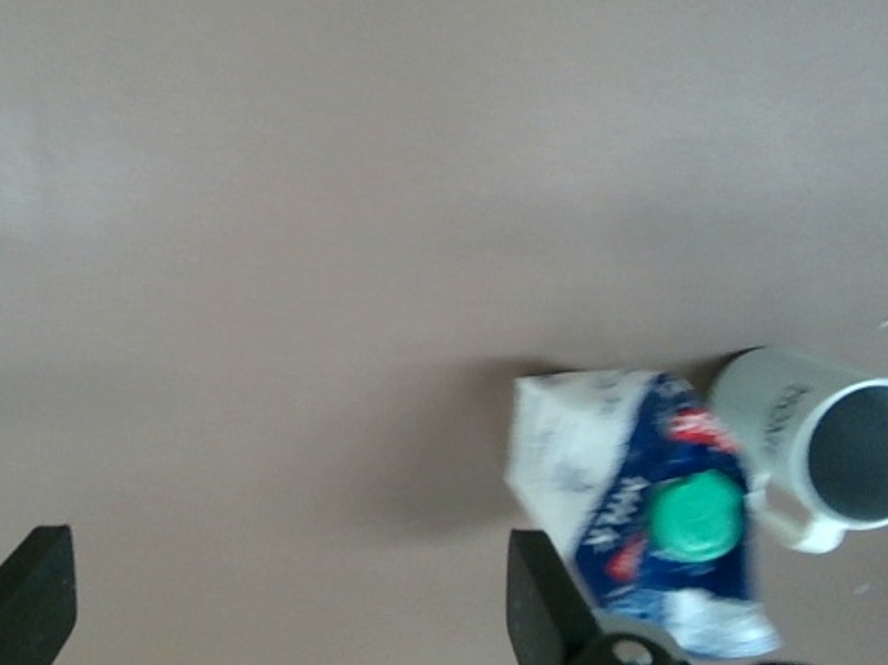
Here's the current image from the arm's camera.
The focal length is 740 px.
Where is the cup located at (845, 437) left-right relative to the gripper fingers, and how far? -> right: 32.5 cm
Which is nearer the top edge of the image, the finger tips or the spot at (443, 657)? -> the finger tips
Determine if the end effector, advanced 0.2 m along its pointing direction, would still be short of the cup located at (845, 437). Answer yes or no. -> yes
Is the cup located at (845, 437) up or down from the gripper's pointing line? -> down
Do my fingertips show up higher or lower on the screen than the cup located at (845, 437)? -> lower
